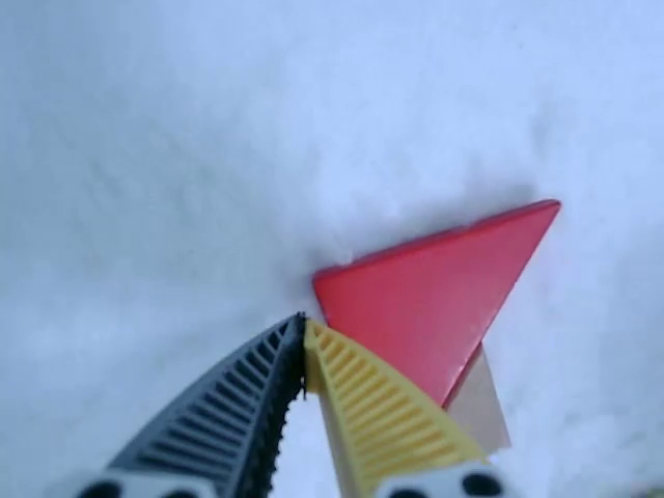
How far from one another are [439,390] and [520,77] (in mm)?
86

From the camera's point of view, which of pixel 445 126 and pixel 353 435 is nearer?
pixel 353 435

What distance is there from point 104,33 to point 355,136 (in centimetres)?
6.6

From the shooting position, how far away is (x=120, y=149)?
0.120m

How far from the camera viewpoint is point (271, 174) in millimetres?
123

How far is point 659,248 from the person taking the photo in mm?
133

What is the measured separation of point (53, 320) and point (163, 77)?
0.071 m

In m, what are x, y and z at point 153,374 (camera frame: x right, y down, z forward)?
(-0.050, 0.035, 0.131)

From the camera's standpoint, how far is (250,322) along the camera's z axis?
5.13 inches

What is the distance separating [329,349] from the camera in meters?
0.111

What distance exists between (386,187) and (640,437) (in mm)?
111

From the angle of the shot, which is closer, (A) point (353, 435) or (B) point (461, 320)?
(A) point (353, 435)

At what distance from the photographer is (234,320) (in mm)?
130

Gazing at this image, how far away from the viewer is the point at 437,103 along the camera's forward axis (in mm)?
123

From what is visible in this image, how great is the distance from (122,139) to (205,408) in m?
0.071

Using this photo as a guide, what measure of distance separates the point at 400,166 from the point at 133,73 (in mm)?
72

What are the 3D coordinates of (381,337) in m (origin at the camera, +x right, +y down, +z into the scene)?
(0.013, 0.023, 0.123)

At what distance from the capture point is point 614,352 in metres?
0.138

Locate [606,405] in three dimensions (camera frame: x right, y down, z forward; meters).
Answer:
(0.083, 0.047, 0.141)

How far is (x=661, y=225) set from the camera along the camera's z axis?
0.132 m
